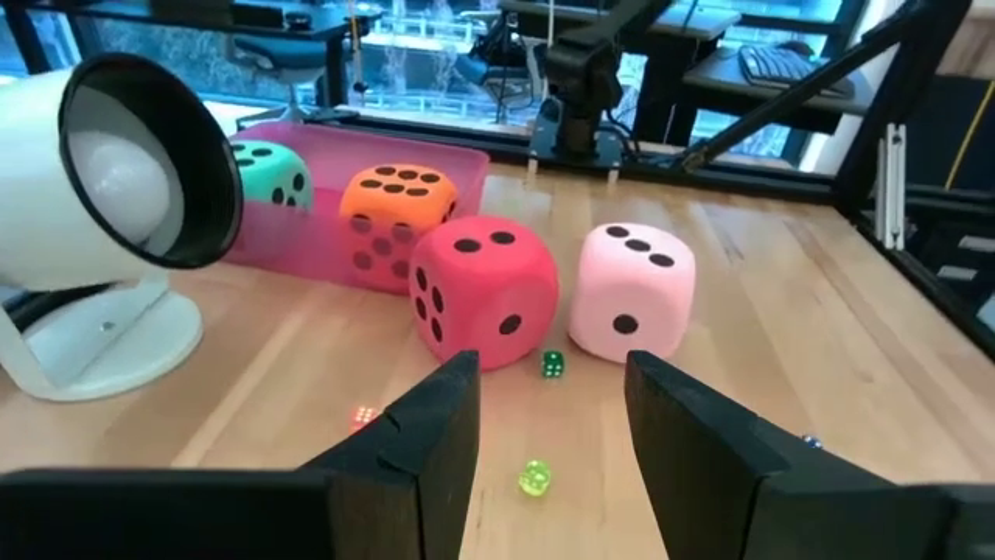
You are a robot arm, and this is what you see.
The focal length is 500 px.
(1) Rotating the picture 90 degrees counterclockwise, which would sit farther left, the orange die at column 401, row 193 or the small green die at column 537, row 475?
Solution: the orange die
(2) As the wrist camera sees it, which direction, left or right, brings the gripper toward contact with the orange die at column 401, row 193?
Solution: left
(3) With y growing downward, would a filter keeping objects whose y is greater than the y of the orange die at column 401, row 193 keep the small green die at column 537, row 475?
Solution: yes
